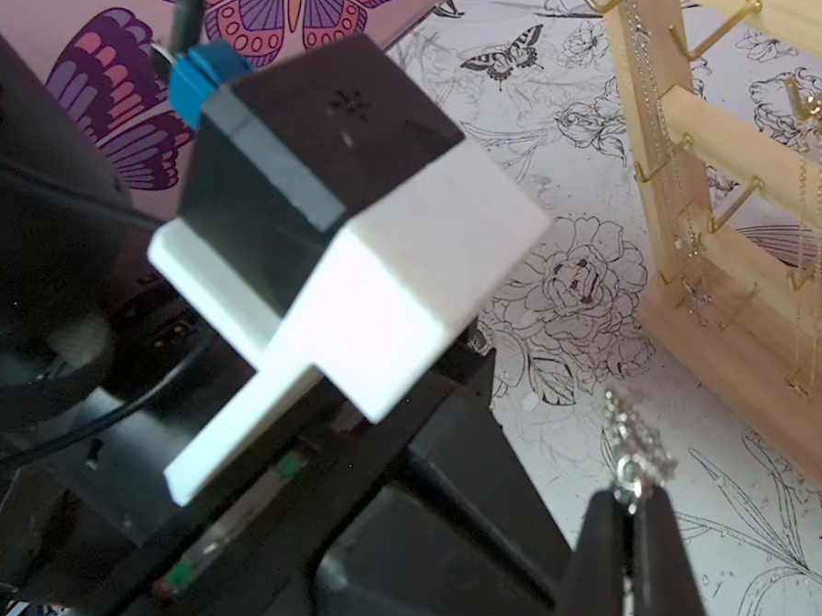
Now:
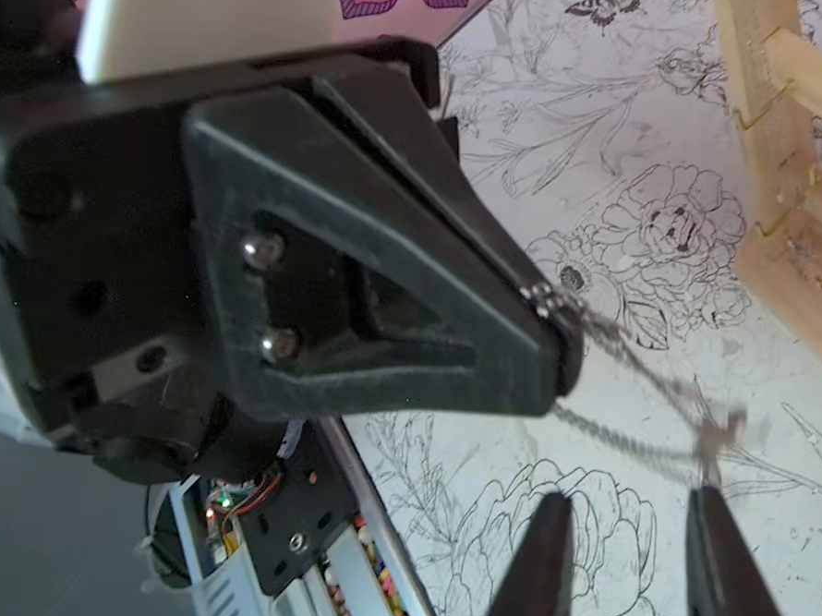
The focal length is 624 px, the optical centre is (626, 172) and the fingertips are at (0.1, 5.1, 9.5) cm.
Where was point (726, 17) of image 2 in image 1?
[624, 75]
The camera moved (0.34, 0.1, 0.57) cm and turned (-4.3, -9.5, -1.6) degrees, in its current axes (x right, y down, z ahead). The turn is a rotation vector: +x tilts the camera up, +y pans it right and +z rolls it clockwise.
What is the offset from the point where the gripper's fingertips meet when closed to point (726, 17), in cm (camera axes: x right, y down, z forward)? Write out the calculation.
Match in image 1: (624, 75)
Lens distortion: small
Corrected for the turn = (624, 75) rotated by (4.3, 9.5, 1.6) degrees = (733, 26)
Disparity in y = 26 − 17 = 9 px, too small to triangulate
Depth ≈ 26.3 cm
Right of the camera ≈ 4.2 cm
Down from the camera ≈ -6.1 cm
From the fingertips = (right, down, depth) − fingertips = (4.2, -6.1, 26.3) − (0.1, 5.1, 9.5) = (4.1, -11.2, 16.8) cm
Between the fingers? no
